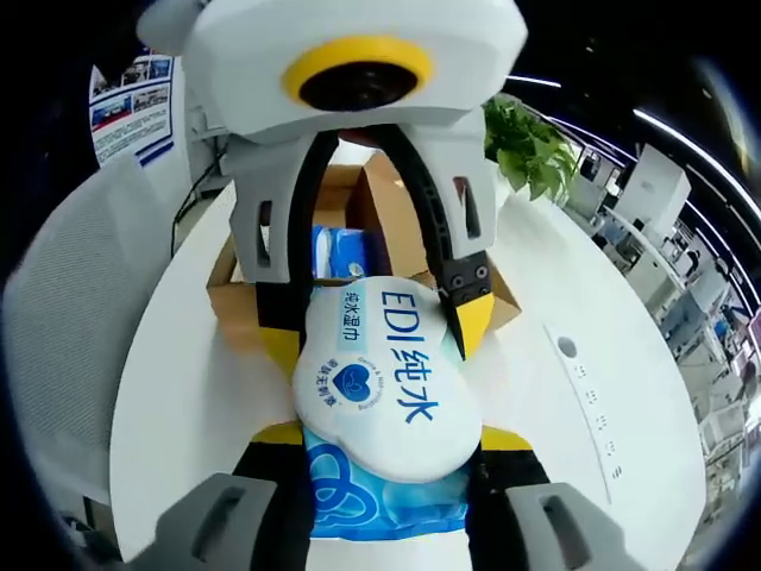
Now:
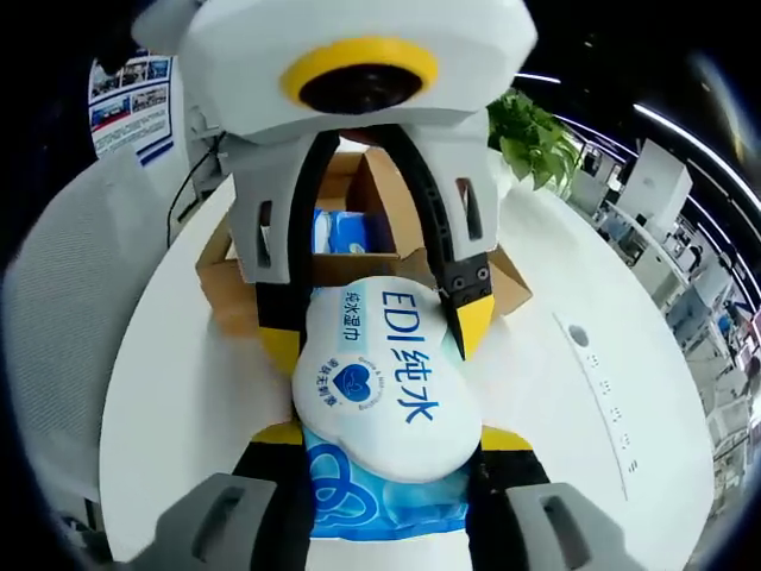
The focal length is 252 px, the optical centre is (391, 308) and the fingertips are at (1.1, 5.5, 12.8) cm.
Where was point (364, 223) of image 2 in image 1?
[362, 241]
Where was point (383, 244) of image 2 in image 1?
[380, 264]
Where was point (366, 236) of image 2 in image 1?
[365, 255]
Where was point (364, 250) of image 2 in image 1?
[363, 271]
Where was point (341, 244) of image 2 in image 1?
[341, 265]
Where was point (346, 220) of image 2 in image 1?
[346, 238]
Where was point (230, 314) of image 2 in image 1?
[236, 326]
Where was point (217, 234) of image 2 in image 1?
[224, 252]
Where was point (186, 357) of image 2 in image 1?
[192, 363]
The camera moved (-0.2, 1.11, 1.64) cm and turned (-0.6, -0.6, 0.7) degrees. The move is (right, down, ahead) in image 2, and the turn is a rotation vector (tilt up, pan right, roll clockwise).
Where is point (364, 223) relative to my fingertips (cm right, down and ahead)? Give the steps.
Same point in image 1: (362, 241)
Lens distortion: too large to triangulate
Estimated depth ≈ 26.6 cm
Right of the camera ≈ -3.0 cm
Down from the camera ≈ -9.5 cm
Offset = (right, down, depth) − fingertips = (-3.0, -9.5, 26.6) − (1.1, 5.5, 12.8) = (-4.1, -15.0, 13.8) cm
Would closing now pinch that exact spot? no
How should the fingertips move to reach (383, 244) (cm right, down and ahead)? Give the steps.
Same point in image 1: (380, 264)
Lens distortion: small
Corrected for the turn = (380, 264) rotated by (0.6, 0.6, -0.7) degrees = (382, 261)
Shift in y = 261 − 244 = 17 px
Pixels from centre = 261 − 308 = -47 px
Depth = (focal length × move down − pixels from centre × move ahead) ÷ shift = (252 × 1.11 − (-47) × 1.64) ÷ 17 = (279.72 − (-77.08)) ÷ 17 = 356.8 ÷ 17 = 21.0 cm
Right of the camera ≈ -0.7 cm
Down from the camera ≈ -5.5 cm
Offset = (right, down, depth) − fingertips = (-0.7, -5.5, 21.0) − (1.1, 5.5, 12.8) = (-1.8, -11.0, 8.2) cm
Would closing now pinch that exact spot? no
